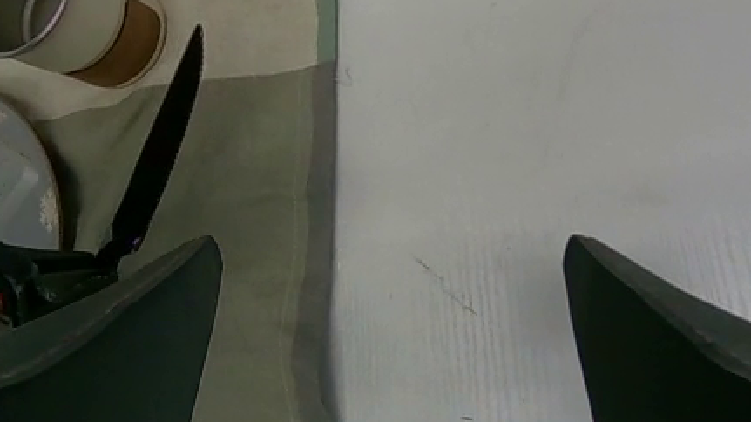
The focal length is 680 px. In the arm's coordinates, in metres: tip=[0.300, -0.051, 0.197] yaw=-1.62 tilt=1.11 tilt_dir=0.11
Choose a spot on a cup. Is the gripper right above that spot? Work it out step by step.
Cup: pixel (98, 11)
Going straight down, the gripper lands at: (516, 288)
Error right in the image ≈ -0.202 m
Error up in the image ≈ 0.143 m
Image right, in the arm's axes = (cos(yaw), sin(yaw)) = (cos(-1.62), sin(-1.62)) = (-0.049, -0.999)
Image up, in the arm's axes = (-sin(yaw), cos(yaw)) = (0.999, -0.049)
Move = error right × image right + error up × image up = -0.202 × (-0.049, -0.999) + 0.143 × (0.999, -0.049) = (0.153, 0.195) m
Target = tip + move = (0.300, -0.051) + (0.153, 0.195) = (0.453, 0.144) m
Length of the move = √(0.153² + 0.195²) = 0.248 m
Lined up (within 0.02 m)? 0.248 ≥ 0.02, so no
